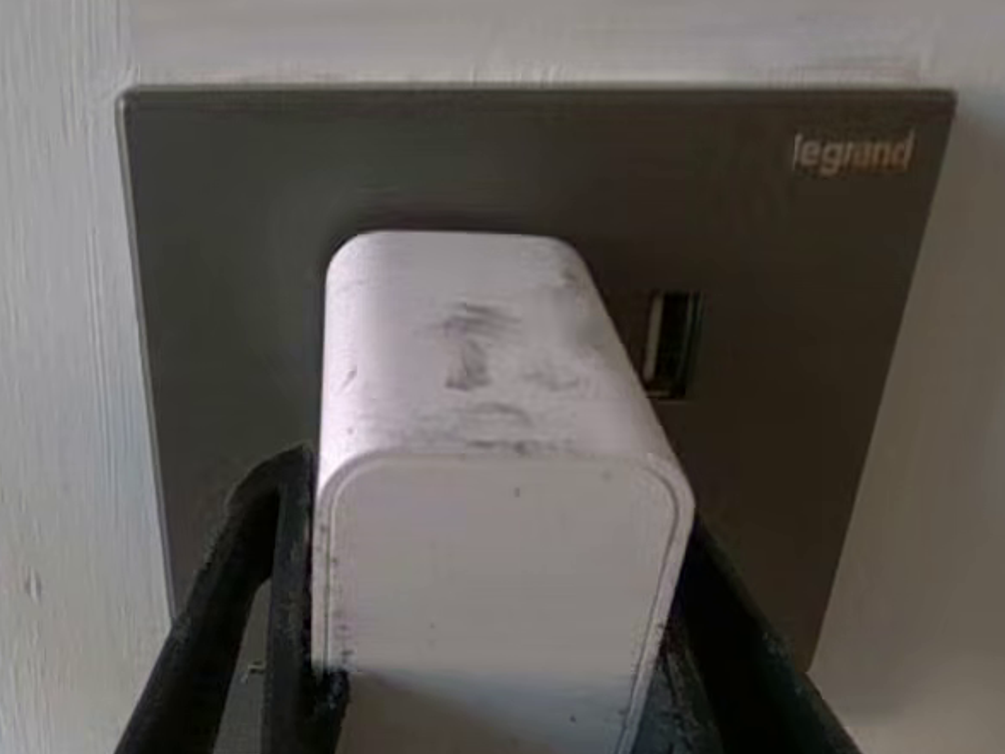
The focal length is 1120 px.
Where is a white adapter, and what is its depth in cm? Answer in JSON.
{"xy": [505, 493], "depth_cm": 8.9}
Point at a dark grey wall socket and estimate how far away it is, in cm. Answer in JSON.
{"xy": [740, 199], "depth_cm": 12.7}
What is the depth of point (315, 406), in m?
0.139
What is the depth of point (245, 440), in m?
0.142
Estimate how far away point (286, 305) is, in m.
0.134
